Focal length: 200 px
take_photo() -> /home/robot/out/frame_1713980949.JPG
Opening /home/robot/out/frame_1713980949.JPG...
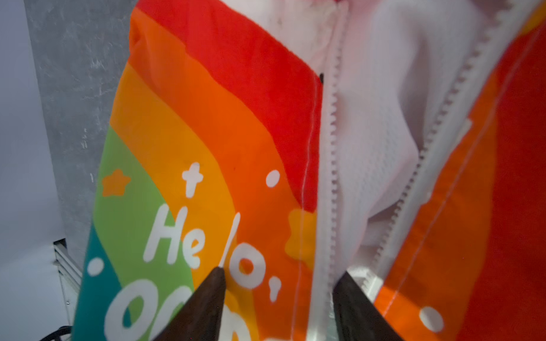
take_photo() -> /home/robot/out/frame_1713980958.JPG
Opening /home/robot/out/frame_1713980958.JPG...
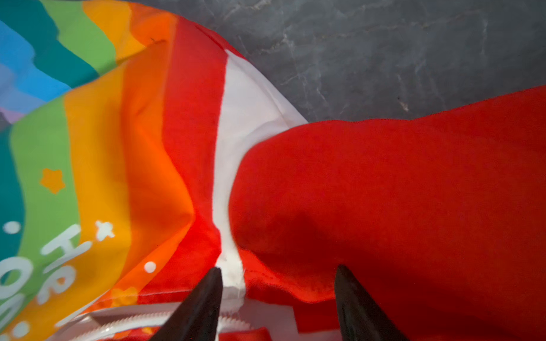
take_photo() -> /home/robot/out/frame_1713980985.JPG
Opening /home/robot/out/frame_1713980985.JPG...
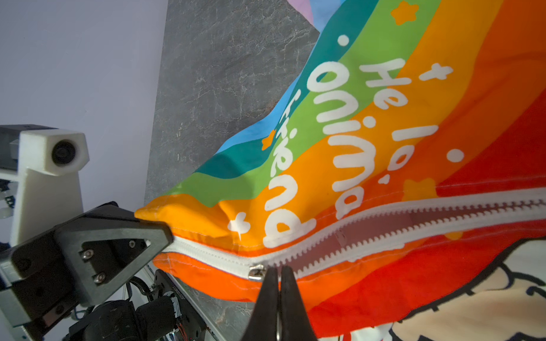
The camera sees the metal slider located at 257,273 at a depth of 4.6 inches.
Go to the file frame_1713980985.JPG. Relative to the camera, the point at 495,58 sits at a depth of 5.0 inches.
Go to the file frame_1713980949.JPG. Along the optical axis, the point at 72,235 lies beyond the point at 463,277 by 13.5 inches.
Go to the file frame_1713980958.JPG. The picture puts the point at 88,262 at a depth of 5.0 inches.
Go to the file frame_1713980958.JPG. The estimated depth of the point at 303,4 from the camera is 4.6 inches.
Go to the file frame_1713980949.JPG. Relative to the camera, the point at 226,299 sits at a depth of 3.7 inches.
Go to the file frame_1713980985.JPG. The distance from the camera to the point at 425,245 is 5.6 inches.
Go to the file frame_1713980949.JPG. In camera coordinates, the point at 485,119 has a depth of 2.5 inches.
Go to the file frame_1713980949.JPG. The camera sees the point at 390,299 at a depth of 3.6 inches.
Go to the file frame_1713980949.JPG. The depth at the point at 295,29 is 3.1 inches.
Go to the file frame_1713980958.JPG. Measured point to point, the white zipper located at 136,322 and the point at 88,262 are 2.1 inches apart.
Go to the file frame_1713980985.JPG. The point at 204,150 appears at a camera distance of 15.0 inches.
